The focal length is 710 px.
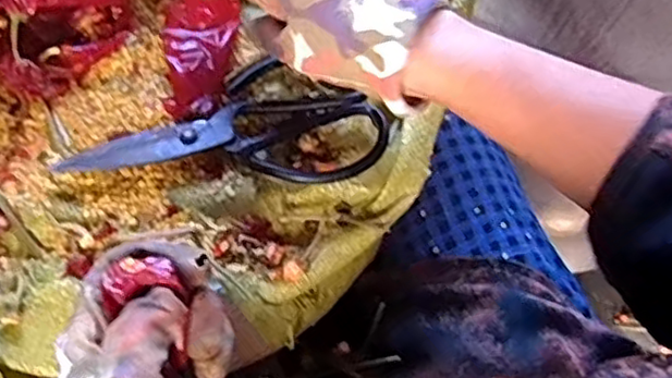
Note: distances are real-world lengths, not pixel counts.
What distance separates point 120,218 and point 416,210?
0.685ft

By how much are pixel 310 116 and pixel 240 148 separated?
0.185 feet

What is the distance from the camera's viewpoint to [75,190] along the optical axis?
416 millimetres

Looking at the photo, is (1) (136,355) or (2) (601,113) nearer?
(1) (136,355)

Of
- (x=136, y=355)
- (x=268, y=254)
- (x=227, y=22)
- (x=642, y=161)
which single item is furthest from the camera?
(x=227, y=22)

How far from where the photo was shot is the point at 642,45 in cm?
57.7

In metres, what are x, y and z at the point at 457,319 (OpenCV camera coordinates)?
(0.082, 0.088, 0.477)

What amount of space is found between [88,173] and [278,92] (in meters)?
0.129

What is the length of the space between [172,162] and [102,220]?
0.174ft

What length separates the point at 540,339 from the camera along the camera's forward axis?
0.466m

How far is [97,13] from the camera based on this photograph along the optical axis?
461mm

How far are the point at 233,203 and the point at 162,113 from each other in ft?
0.239

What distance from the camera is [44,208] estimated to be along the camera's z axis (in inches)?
16.17

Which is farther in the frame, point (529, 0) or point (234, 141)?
point (529, 0)

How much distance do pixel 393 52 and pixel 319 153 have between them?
9.8 cm

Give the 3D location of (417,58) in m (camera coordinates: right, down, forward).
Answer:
(0.042, -0.067, 0.362)

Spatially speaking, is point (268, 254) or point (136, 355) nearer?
point (136, 355)

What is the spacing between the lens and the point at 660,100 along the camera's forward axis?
35.8 centimetres

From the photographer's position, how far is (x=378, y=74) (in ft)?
1.214

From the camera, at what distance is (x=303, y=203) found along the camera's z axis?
1.416 ft

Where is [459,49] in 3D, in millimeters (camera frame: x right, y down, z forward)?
(64, -72, 369)

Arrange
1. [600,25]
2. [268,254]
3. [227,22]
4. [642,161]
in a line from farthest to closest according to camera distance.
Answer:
[600,25], [227,22], [268,254], [642,161]

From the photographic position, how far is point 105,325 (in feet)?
0.974
